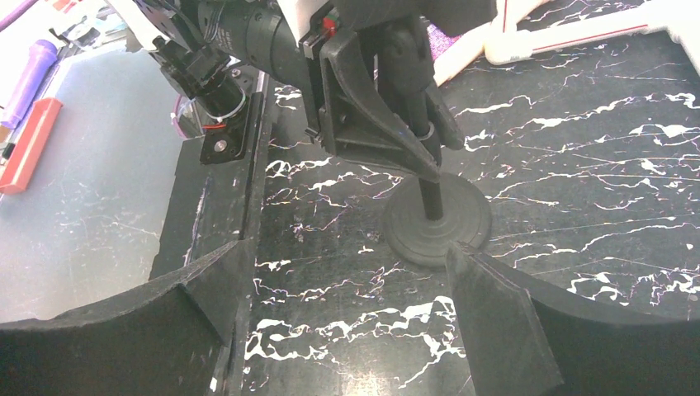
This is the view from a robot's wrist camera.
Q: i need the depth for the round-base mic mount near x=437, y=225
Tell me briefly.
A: Depth: 36.4 centimetres.
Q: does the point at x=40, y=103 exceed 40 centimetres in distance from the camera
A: yes
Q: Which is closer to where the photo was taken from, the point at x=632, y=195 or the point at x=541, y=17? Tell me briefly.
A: Should be the point at x=632, y=195.
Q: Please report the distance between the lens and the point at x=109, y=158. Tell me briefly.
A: Close to 59.1 centimetres.
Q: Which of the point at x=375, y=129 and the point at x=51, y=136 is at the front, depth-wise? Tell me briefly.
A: I'd say the point at x=375, y=129.
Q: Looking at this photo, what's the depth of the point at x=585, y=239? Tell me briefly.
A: Around 32.5 centimetres.
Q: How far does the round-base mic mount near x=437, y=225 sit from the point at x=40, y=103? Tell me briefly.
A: ~81.1 centimetres
